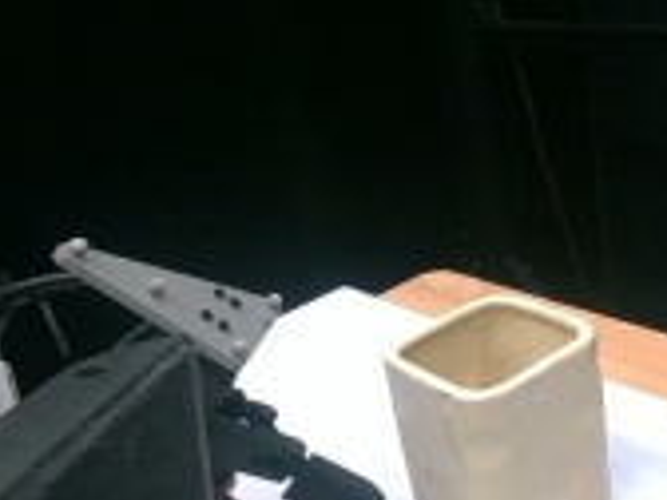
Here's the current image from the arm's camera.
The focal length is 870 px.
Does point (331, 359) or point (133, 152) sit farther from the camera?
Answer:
Point (133, 152)
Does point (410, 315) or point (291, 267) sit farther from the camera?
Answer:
Point (291, 267)
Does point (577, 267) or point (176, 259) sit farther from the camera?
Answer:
Point (577, 267)
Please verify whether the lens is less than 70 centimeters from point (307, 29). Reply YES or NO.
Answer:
NO
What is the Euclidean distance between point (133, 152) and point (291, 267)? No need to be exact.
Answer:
34 centimeters
